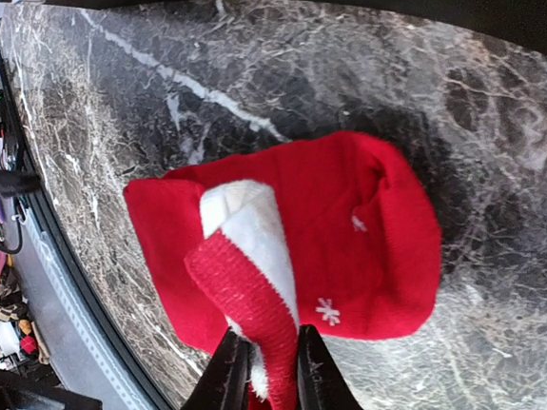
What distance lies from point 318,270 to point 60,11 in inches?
11.67

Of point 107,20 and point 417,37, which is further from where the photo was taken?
point 107,20

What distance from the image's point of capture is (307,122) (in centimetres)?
11.9

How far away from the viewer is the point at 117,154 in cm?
19.2

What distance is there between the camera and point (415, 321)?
10.0 centimetres

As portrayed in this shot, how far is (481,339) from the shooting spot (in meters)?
0.10

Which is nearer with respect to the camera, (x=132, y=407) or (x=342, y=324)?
(x=342, y=324)

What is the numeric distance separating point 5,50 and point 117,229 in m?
0.39

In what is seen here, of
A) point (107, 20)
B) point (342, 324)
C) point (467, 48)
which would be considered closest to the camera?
point (467, 48)

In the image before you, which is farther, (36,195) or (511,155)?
(36,195)

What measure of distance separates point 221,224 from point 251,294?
18 millimetres

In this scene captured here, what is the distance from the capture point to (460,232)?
0.10 m

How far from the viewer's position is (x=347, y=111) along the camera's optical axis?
0.359 ft

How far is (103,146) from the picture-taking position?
0.20 m

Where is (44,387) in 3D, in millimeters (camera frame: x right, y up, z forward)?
(-99, -81, 103)

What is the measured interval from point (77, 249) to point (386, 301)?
27.7cm

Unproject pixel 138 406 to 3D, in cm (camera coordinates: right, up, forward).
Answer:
(-14.6, -22.1, 28.8)

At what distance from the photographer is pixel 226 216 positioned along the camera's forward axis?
0.08 m

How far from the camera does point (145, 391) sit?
0.27m

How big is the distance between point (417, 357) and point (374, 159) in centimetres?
8.5

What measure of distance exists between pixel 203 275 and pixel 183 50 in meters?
0.12

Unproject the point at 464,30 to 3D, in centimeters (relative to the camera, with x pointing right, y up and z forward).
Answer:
(6.1, 5.4, 8.1)

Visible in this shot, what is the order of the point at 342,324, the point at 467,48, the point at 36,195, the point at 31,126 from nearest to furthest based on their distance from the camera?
1. the point at 467,48
2. the point at 342,324
3. the point at 31,126
4. the point at 36,195
